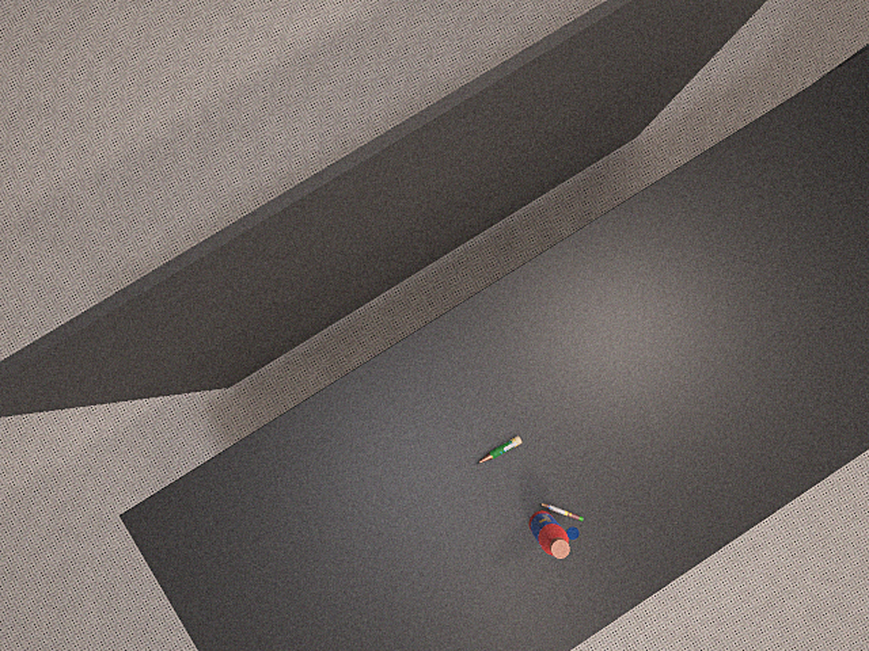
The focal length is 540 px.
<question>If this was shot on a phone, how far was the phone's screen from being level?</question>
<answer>4 deg</answer>
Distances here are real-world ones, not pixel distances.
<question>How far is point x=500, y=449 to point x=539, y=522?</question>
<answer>144 millimetres</answer>
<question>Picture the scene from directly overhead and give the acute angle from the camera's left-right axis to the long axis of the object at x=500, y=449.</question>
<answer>29 deg</answer>
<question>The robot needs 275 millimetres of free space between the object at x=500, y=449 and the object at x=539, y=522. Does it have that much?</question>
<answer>No</answer>
